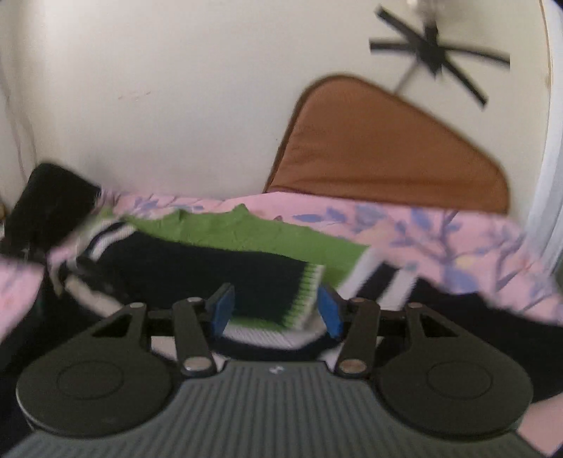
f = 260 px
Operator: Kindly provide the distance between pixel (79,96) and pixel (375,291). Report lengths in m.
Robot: Somewhere around 0.709 metres.
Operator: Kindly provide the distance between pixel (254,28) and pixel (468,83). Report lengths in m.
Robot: Somewhere around 0.326 metres.
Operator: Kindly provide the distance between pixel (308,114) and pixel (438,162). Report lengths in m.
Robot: Somewhere around 0.202 metres.
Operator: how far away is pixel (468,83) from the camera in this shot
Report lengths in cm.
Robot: Pixel (468,83) sits about 26.1 centimetres away.
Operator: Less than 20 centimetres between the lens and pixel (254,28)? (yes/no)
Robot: no
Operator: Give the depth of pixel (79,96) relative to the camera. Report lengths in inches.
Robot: About 17.4 inches from the camera.
